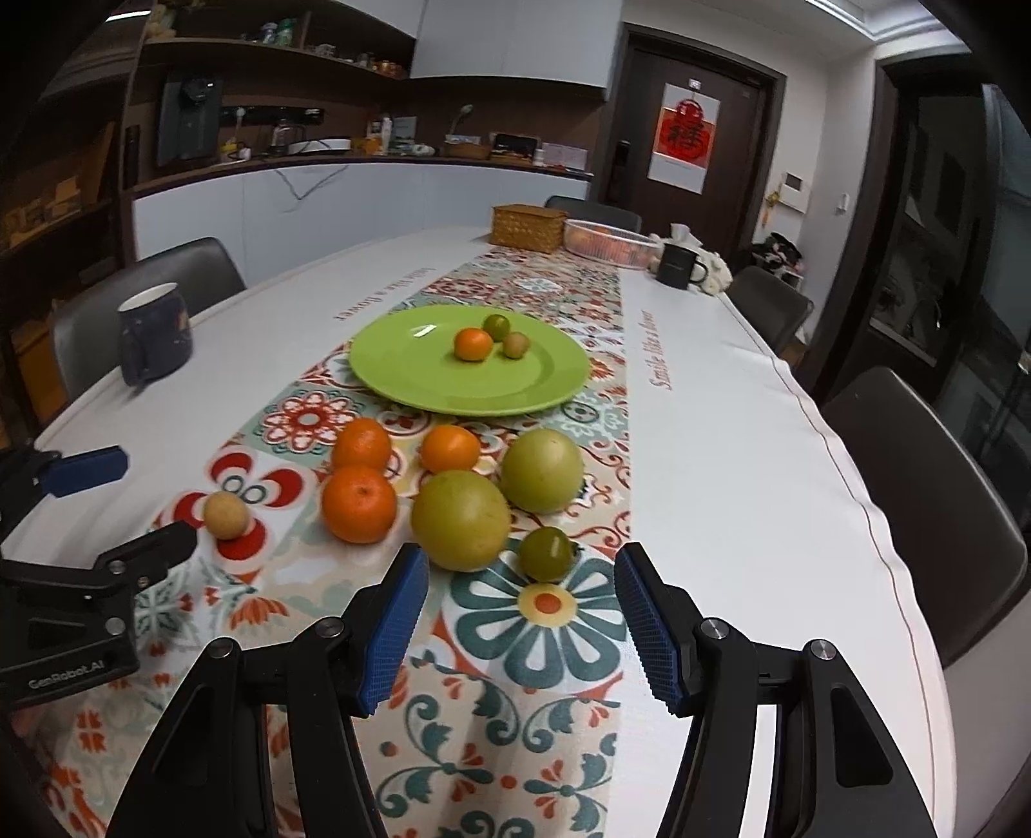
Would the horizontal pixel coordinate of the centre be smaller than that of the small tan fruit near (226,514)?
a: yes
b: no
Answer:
b
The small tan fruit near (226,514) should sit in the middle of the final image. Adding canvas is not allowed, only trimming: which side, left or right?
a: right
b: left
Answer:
a
